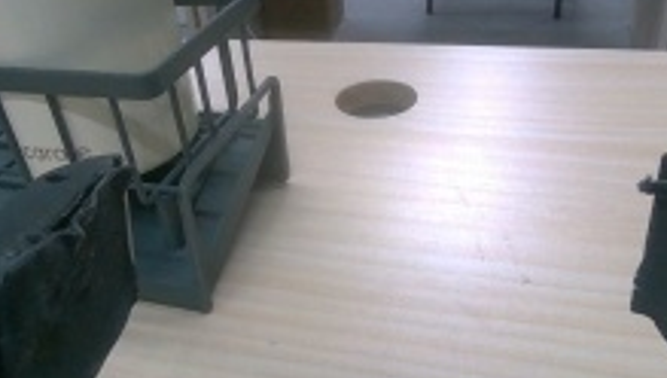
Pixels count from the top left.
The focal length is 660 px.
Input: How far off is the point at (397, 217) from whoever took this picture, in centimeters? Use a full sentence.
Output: The depth of the point at (397, 217) is 31.0 cm.
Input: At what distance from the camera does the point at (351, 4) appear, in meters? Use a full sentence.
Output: The point at (351, 4) lies at roughly 2.392 m from the camera.
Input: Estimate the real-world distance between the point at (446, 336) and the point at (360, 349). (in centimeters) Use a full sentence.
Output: The point at (446, 336) and the point at (360, 349) are 3.2 cm apart.
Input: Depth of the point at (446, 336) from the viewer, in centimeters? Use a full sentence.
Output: The point at (446, 336) lies at roughly 25.0 cm from the camera.
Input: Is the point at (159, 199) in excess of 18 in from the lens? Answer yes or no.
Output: no
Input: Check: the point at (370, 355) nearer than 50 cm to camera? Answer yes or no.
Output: yes
